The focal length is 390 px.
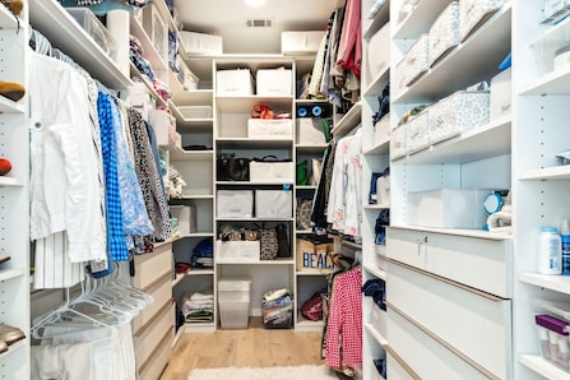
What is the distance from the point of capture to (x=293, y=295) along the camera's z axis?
11.1ft

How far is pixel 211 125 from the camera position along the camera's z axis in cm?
355

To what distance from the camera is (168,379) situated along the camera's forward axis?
2.32 m

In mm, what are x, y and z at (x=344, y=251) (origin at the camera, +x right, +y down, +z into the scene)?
(475, 504, 3124)

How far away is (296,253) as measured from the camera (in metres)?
3.41

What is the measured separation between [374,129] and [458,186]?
0.61m

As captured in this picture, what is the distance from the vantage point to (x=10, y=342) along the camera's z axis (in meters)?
0.96

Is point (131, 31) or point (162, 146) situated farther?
point (162, 146)

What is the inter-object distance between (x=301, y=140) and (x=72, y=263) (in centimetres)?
259

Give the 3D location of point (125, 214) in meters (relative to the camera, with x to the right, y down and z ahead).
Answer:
(-0.56, 0.09, 1.32)

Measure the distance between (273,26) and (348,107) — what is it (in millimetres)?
976

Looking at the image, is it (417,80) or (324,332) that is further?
(324,332)

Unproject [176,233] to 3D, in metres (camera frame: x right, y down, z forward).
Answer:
(-0.83, 0.34, 2.90)

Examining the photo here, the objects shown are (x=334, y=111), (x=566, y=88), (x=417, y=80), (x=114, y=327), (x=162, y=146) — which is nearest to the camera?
(x=566, y=88)

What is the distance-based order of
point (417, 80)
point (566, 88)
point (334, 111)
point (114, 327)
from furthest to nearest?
point (334, 111), point (417, 80), point (114, 327), point (566, 88)

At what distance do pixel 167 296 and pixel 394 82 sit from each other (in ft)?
6.27

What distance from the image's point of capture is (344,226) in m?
2.39

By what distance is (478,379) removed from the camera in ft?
3.42

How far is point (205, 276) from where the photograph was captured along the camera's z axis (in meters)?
3.70

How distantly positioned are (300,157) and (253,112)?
0.62m

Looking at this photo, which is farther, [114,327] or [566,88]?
[114,327]

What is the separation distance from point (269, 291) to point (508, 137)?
2.83 m

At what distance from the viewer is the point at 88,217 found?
108cm
